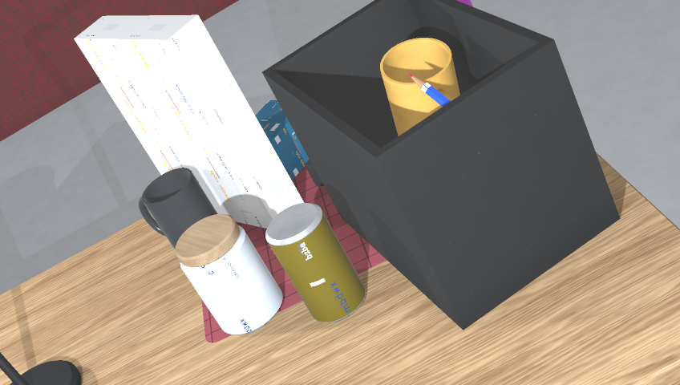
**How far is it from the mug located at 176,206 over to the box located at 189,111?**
12.4 centimeters

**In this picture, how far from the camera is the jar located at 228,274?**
115.7 centimeters

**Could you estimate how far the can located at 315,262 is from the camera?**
110.8 centimeters

